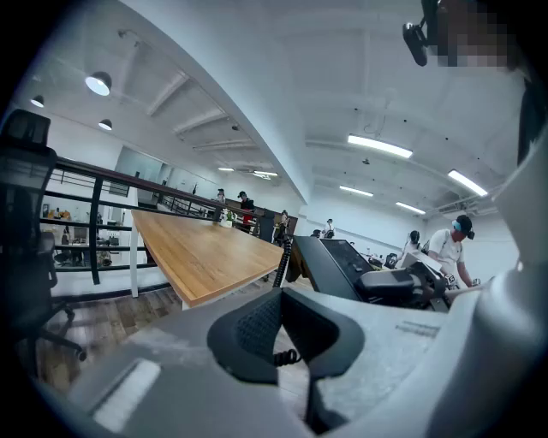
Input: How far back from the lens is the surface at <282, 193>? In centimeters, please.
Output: Roughly 564.5 centimeters.
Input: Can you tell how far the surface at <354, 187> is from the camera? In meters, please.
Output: Roughly 4.387 meters.
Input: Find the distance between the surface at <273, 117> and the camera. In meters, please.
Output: Roughly 1.775 meters.
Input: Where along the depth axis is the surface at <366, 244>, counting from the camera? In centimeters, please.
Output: Roughly 468.5 centimeters.
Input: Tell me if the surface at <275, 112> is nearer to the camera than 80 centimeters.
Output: No.
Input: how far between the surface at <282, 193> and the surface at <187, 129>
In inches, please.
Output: Roughly 183.5 inches.
